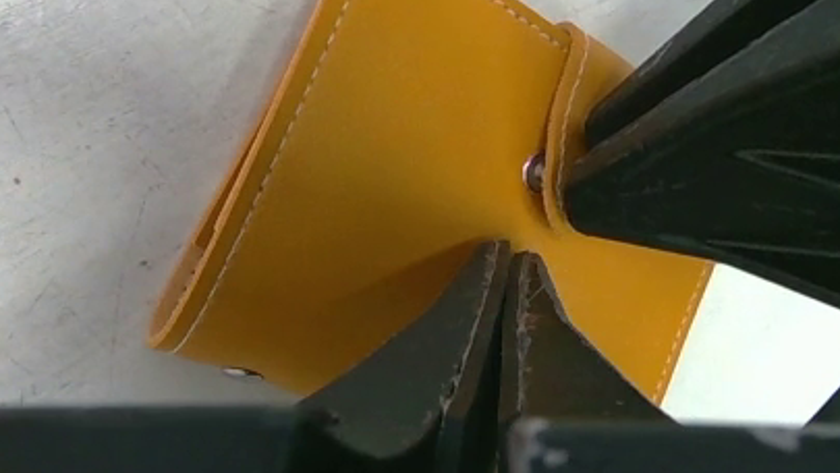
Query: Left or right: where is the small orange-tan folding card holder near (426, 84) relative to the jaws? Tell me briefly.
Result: Left, I think.
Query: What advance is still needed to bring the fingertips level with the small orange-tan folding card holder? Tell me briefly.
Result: Approximately 1.8 cm.
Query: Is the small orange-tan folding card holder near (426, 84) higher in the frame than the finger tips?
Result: Yes.
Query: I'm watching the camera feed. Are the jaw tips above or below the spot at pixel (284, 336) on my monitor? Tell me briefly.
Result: The jaw tips appear above the spot at pixel (284, 336) in the shot.
